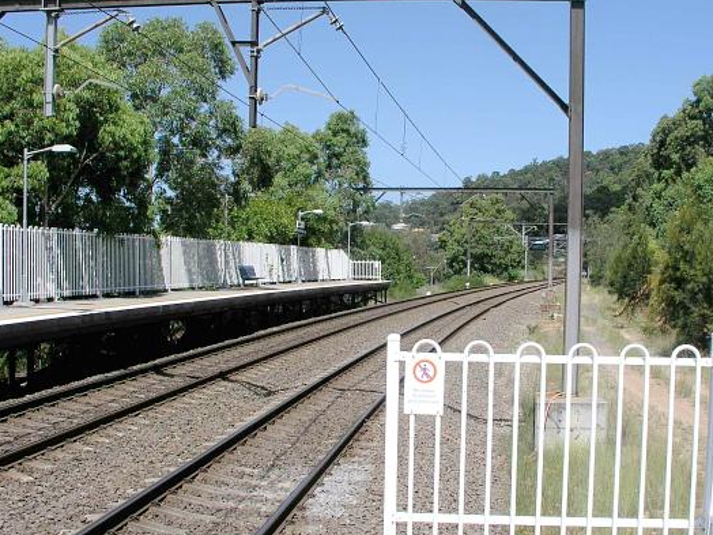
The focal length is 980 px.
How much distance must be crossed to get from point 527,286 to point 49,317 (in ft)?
208

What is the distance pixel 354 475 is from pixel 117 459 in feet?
7.72

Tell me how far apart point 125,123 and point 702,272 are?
14.7m

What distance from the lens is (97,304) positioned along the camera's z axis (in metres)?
21.4

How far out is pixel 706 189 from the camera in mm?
35955

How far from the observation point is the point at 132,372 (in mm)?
16235

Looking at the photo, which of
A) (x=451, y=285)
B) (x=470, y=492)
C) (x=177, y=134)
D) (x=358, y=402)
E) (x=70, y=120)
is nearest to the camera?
(x=470, y=492)

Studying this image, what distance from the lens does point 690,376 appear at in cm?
2006

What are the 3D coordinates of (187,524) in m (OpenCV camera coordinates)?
(-1.27, 1.93, 7.37)

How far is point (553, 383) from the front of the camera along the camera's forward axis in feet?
50.3

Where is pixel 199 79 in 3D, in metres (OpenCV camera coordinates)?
(-5.64, -6.74, 35.39)

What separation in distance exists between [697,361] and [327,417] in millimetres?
7694

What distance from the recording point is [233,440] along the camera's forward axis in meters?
10.4

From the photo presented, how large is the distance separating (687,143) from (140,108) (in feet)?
133

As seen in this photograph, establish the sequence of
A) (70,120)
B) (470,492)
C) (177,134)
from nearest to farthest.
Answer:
(470,492), (70,120), (177,134)

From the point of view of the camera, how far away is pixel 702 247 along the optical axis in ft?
66.3

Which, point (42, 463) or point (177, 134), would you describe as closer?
point (42, 463)

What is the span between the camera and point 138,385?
15067 mm

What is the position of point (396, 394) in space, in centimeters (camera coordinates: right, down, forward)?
(25, 78, 604)

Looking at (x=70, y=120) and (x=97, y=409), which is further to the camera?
(x=70, y=120)

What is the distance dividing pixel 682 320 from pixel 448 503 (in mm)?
14883

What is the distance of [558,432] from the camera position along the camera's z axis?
392 inches

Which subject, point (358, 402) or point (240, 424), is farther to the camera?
point (358, 402)
